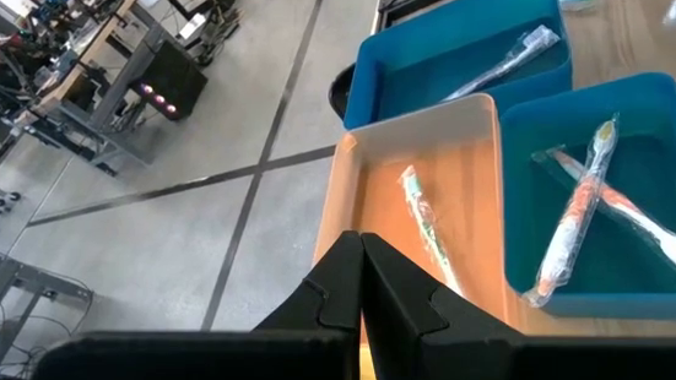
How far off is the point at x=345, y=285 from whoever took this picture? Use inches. Maybe 2.9 inches.
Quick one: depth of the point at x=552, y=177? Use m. Depth: 0.379 metres.
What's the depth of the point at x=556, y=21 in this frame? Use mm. Close to 477 millimetres.
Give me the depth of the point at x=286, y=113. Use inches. 97.5 inches.
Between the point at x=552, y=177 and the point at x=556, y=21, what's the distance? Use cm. I'd say 22.1 centimetres.
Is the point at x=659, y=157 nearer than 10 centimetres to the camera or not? no
